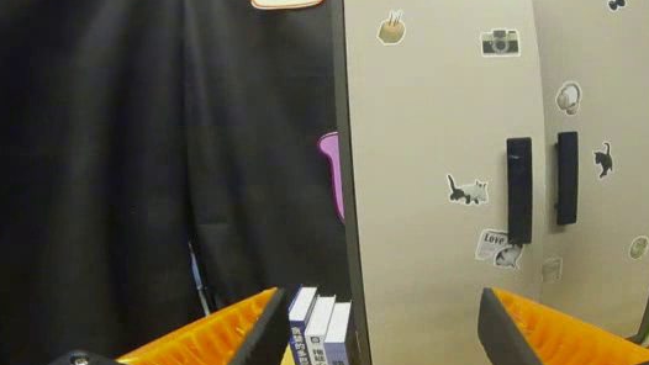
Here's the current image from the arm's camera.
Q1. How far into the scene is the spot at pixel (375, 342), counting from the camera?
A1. 547 millimeters

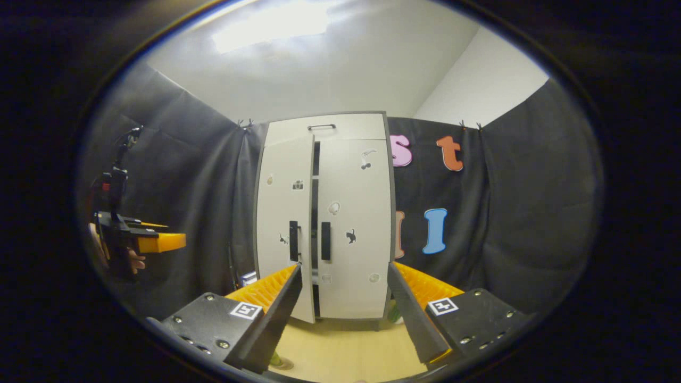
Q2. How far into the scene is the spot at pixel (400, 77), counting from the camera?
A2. 1622 millimeters

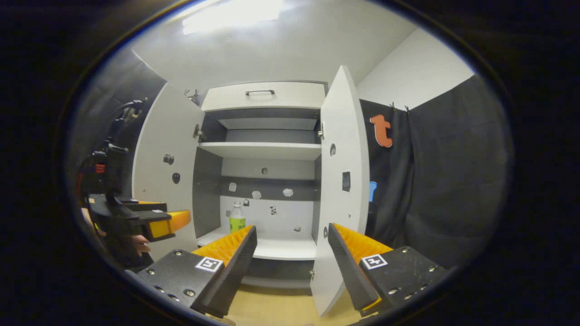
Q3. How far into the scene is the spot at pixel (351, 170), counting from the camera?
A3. 243 millimeters

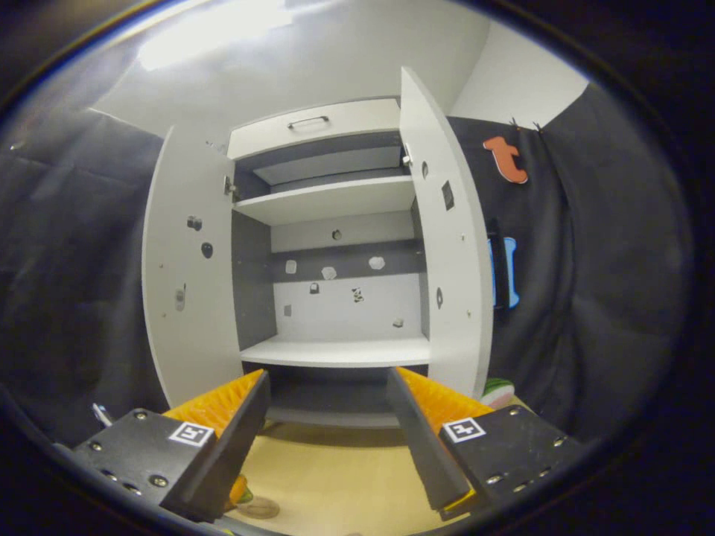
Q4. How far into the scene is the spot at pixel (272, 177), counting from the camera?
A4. 744 millimeters

